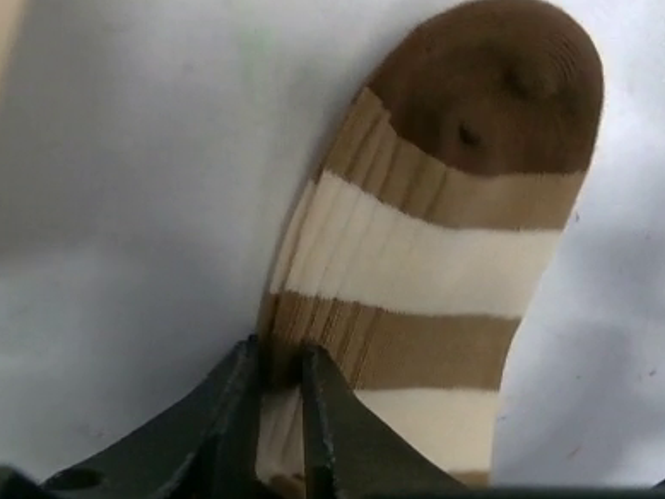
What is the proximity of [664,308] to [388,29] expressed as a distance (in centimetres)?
14.7

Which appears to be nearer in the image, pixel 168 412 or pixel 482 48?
pixel 168 412

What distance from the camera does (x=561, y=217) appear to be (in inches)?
6.73

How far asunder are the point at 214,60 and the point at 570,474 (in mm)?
185

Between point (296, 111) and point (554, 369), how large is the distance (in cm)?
12.3

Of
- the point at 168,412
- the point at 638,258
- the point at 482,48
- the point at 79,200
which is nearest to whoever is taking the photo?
the point at 168,412

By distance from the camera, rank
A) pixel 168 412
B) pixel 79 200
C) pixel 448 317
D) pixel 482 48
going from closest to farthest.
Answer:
pixel 168 412
pixel 79 200
pixel 482 48
pixel 448 317

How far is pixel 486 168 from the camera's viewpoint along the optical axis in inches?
6.10

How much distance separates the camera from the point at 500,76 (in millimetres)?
147

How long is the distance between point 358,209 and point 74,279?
61 mm

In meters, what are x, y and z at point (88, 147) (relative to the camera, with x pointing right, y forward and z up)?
(-0.045, 0.121, 0.019)

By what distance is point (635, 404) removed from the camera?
0.781 ft

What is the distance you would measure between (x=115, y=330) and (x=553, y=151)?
0.349 ft

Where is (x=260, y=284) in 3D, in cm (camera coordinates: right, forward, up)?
(-1.6, 14.7, -0.8)

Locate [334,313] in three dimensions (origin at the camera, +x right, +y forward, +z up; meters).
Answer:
(0.000, 0.152, -0.015)

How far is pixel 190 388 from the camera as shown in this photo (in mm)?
110

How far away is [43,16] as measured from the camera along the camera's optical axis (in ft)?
0.37

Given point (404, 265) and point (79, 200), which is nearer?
point (79, 200)

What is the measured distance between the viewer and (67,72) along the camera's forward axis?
116 mm

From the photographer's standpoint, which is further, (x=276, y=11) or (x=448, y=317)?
(x=448, y=317)

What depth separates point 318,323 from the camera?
5.96 inches

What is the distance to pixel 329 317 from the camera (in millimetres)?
152

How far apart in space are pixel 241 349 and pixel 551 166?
8.4cm
